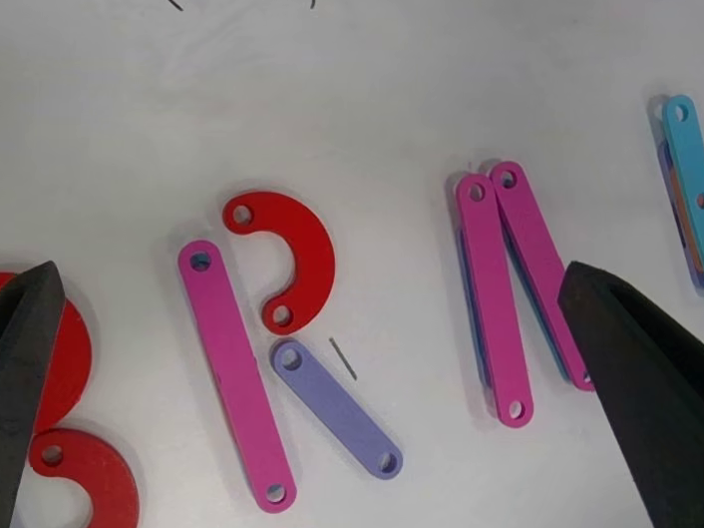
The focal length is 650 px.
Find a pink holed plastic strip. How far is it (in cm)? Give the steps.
Pixel: (216, 313)
Opposite edges: (192, 242), (281, 511)
Size in pixels = √((281 - 192)² + (511 - 242)²) = 283 px
Real size ≈ 13.1 cm
Distance from the camera = focal length · real size / size in pixels = 650 · 13.1 / 283 = 30.1 cm
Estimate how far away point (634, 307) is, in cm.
10.4
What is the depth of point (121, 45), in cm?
29.1
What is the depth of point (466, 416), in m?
0.33
